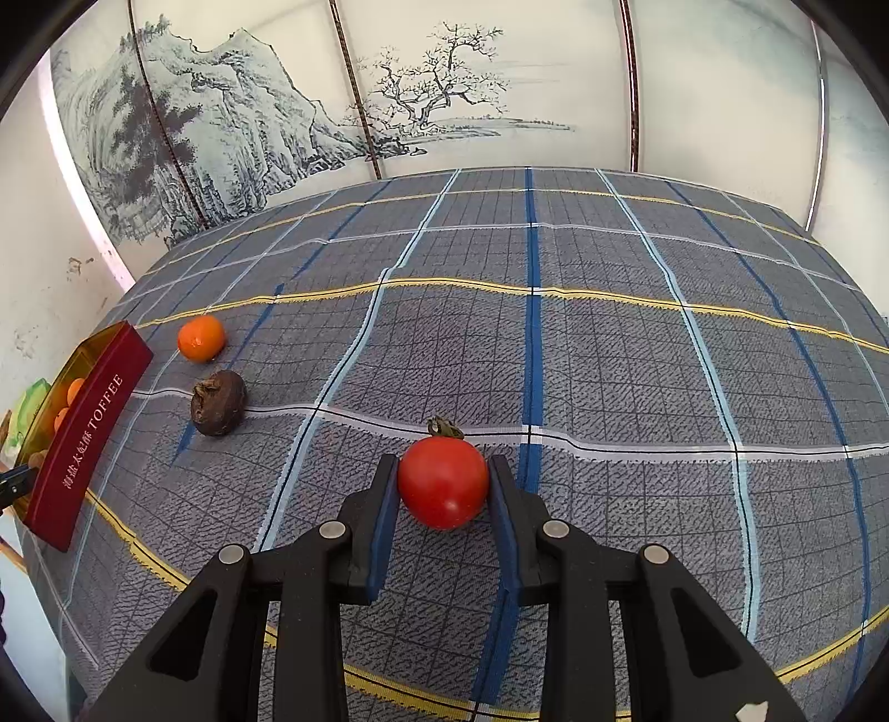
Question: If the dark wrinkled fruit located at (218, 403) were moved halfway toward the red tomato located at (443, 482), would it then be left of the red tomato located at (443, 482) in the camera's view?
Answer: yes

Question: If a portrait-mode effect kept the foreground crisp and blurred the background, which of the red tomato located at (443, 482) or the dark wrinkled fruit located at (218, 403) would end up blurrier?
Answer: the dark wrinkled fruit

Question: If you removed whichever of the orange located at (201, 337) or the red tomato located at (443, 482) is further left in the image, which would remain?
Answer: the red tomato

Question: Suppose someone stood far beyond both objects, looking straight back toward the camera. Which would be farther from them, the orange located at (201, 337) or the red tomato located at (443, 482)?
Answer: the red tomato

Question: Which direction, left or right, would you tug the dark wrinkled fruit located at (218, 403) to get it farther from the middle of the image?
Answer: left

